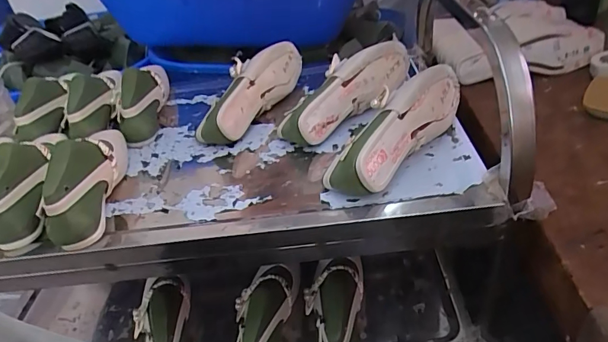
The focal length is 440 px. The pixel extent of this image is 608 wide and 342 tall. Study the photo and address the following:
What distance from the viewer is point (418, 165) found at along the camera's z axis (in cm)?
53.5

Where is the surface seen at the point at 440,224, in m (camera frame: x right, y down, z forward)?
(0.146, 0.057, 0.468)

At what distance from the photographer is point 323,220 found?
475 mm

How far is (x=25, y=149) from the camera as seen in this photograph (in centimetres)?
58.3

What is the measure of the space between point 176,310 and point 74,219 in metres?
0.292

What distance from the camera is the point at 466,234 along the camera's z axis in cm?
47.8

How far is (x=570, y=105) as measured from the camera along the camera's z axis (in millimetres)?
636

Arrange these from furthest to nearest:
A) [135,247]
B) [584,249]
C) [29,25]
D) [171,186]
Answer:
[29,25], [171,186], [135,247], [584,249]

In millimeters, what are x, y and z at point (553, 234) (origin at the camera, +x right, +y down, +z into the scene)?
(258, 65, 453)

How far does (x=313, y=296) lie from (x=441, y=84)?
375mm

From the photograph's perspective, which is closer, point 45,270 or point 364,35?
point 45,270

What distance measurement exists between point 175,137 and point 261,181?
191 mm

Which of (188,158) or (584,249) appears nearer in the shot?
(584,249)

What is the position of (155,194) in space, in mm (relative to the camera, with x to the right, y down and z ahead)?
(-196, 32, 578)

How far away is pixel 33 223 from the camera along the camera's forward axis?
52.3 cm

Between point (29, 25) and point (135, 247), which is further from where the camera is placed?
point (29, 25)

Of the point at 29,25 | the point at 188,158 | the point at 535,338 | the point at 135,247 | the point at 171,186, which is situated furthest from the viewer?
the point at 29,25

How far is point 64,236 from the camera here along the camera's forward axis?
0.489m

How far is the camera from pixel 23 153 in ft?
1.876

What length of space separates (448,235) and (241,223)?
0.231 m

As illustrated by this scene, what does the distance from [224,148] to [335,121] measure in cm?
16.9

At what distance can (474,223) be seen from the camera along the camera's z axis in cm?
46.7

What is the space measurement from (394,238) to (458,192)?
86 millimetres
